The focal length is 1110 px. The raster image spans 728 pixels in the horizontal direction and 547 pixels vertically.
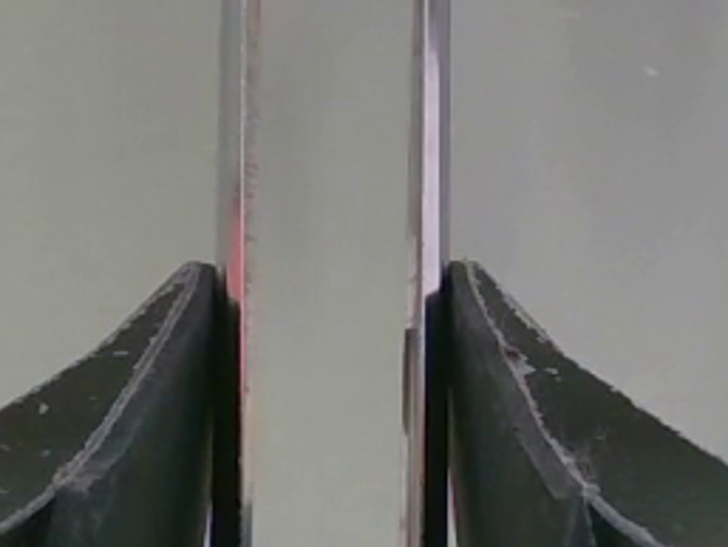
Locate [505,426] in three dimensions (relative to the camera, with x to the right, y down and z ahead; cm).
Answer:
(1.3, 1.3, 10.1)

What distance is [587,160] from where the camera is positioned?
0.826 ft

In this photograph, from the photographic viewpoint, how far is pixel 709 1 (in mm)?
241

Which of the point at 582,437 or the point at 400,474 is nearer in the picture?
the point at 582,437

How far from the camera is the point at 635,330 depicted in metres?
0.263

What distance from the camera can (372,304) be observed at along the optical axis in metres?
0.263

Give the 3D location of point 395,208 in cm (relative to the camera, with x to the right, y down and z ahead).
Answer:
(0.7, -1.5, 25.6)

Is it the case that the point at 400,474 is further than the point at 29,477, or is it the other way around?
the point at 400,474

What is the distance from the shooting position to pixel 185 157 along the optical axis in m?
0.255

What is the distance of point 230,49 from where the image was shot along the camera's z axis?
24.7cm

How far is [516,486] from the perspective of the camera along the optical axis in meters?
0.092

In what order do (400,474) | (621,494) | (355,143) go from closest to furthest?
(621,494) < (355,143) < (400,474)

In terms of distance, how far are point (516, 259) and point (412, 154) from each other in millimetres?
35

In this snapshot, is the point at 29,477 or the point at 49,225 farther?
the point at 49,225

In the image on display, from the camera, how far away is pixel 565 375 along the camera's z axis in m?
0.105

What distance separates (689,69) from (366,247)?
8.4cm

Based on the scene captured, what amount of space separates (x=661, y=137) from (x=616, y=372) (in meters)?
0.056

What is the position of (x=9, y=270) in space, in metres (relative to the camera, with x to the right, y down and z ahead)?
(-0.084, -0.001, 0.263)

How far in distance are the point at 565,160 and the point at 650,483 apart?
17.7 centimetres

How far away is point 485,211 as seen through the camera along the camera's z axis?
25.6 cm

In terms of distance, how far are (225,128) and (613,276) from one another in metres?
0.096

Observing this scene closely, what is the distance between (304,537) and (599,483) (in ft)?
0.679

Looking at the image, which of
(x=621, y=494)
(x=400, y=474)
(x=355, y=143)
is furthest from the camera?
(x=400, y=474)
